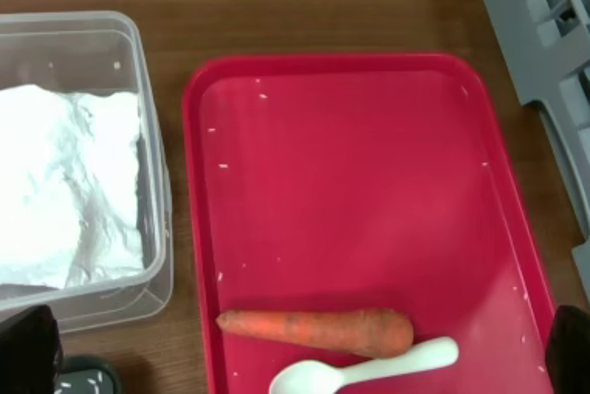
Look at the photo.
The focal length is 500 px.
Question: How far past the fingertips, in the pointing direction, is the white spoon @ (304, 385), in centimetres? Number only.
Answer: 18.5

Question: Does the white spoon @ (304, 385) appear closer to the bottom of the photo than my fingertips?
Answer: yes

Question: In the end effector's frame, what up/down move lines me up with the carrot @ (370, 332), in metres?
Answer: 0.208 down

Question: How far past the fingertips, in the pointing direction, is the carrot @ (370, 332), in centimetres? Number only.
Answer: 20.3

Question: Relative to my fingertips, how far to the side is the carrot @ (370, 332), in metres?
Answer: 0.047 right

